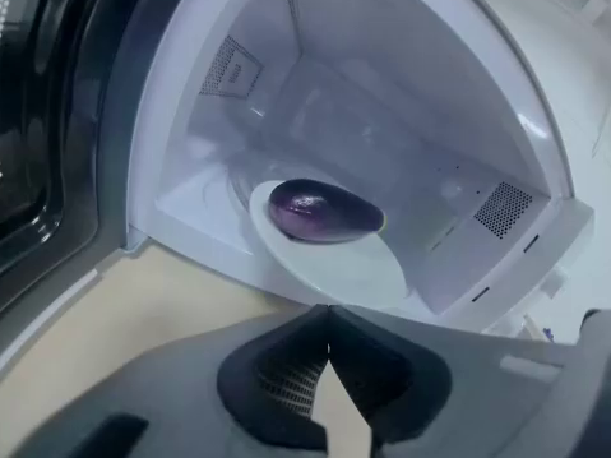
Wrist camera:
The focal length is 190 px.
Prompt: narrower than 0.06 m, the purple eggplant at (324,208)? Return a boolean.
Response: True

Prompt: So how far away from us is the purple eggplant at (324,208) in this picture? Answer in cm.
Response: 14.1

